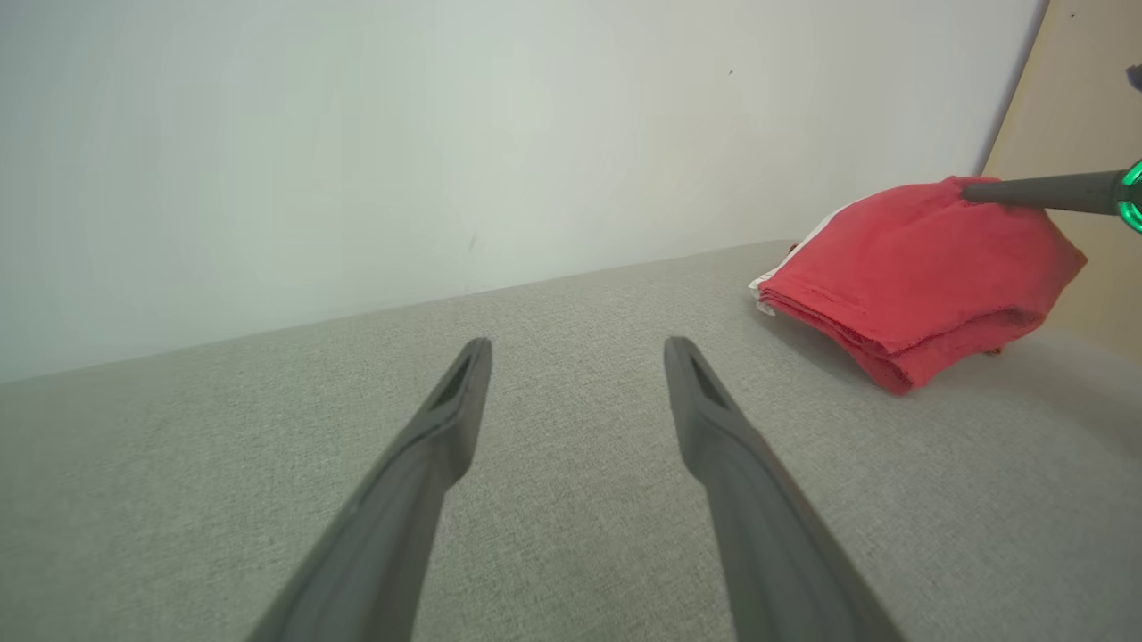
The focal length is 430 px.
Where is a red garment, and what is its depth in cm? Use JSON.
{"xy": [933, 273], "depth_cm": 27.9}
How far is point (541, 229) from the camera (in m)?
0.574
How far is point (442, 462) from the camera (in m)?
0.080
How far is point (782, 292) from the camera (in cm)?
31.7
